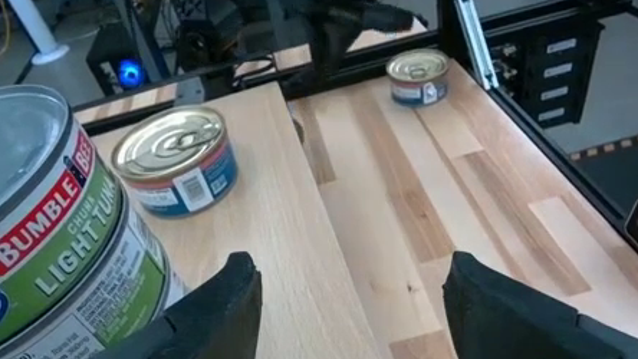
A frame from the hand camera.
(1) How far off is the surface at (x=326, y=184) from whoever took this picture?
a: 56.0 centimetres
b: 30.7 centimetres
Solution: a
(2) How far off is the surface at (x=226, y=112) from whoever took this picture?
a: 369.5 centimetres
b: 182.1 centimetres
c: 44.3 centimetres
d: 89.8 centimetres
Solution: c
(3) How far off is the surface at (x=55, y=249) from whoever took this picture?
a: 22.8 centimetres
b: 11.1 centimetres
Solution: b
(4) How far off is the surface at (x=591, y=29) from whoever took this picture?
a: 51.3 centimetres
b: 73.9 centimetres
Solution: b
